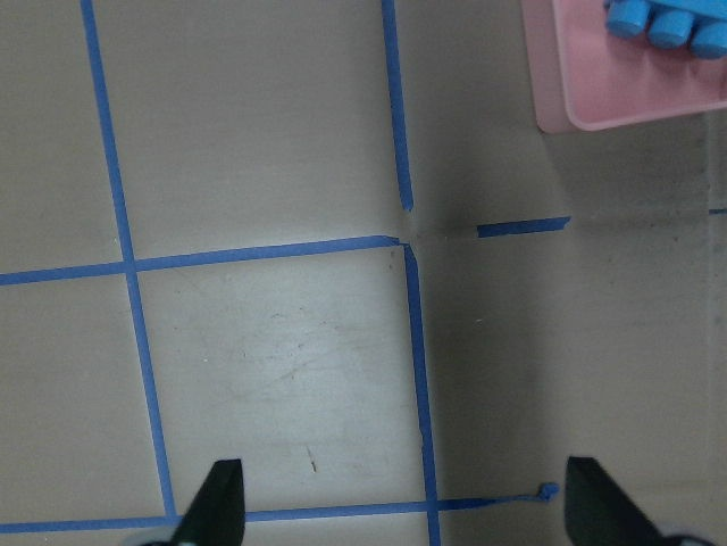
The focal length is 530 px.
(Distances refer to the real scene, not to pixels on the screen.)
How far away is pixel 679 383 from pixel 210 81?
0.461 meters

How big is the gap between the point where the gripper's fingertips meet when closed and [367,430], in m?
0.313

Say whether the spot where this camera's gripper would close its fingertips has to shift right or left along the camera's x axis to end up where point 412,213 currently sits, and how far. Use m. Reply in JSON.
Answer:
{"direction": "right", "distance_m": 0.024}

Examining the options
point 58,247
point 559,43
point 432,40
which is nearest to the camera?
point 559,43

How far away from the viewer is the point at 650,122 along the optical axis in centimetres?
40.9

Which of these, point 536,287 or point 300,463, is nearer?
point 536,287

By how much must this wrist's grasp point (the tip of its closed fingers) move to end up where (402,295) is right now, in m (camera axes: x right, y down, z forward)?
(0.017, -0.039, 0.281)

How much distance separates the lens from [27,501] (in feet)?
1.620

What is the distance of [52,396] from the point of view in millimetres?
475

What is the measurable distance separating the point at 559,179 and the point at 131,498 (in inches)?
18.66

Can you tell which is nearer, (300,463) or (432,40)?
(432,40)

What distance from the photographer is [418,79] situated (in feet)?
1.357

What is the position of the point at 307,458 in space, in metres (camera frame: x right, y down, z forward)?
(-0.055, 0.167, 0.470)

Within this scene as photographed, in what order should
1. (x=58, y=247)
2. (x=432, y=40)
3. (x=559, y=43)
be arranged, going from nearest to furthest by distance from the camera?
(x=559, y=43) → (x=432, y=40) → (x=58, y=247)

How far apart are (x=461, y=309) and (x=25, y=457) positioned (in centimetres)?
42.4

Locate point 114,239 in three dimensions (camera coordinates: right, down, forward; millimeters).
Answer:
(-217, -28, 449)

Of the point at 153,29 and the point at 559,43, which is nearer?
the point at 559,43

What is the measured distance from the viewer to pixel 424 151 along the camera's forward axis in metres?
0.422

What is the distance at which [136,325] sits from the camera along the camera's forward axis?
460mm

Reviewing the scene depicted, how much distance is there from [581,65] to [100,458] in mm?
532

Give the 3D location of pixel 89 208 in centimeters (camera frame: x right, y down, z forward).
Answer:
(-23.7, -5.4, 44.6)

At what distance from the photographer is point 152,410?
47.2 centimetres

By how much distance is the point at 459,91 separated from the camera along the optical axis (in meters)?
0.413

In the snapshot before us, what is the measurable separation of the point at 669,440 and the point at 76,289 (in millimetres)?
528

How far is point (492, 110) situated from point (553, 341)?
0.196 metres

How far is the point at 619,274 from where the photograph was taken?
0.429 meters

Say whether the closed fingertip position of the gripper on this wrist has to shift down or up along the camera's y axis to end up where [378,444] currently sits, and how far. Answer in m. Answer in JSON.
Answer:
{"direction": "down", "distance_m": 0.093}
